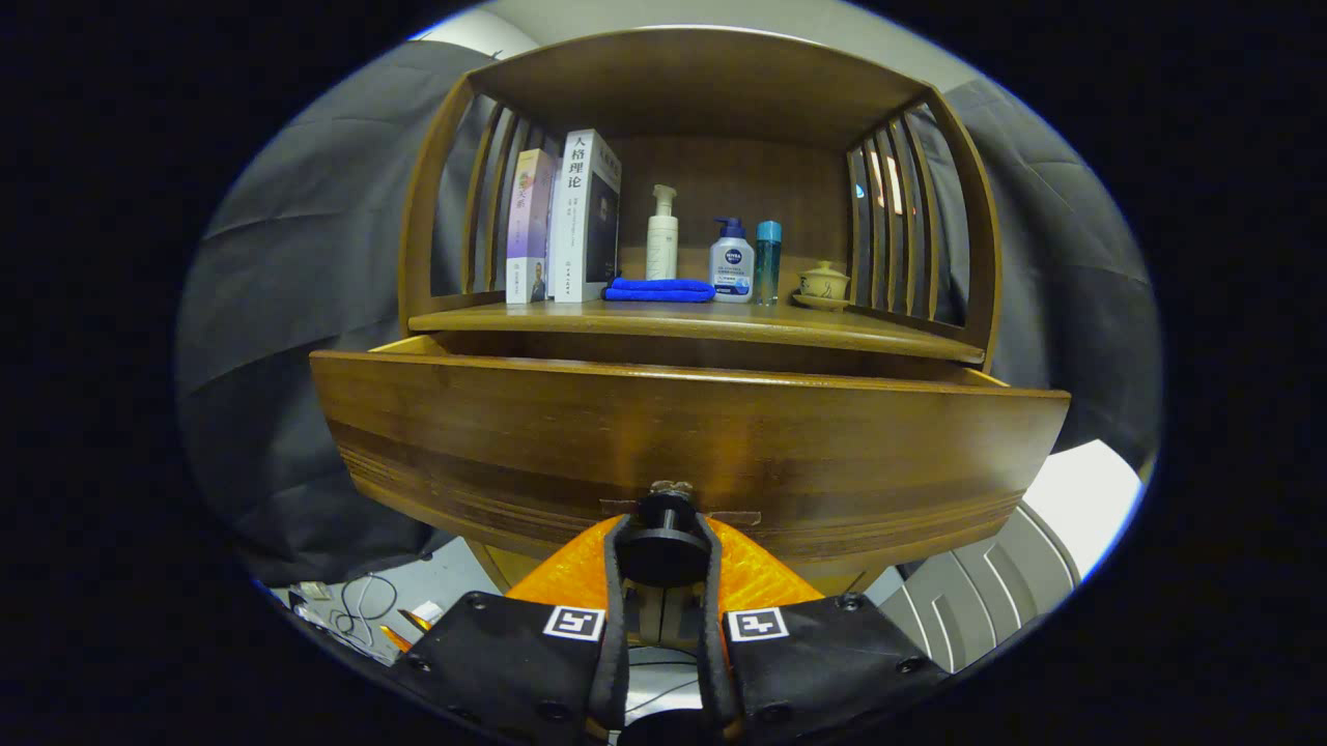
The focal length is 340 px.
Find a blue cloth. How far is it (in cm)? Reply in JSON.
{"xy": [659, 290], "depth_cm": 39.1}
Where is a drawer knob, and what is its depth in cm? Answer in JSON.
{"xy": [664, 554], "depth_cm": 10.9}
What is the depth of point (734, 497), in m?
0.14
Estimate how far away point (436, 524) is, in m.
0.17
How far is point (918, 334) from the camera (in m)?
0.27
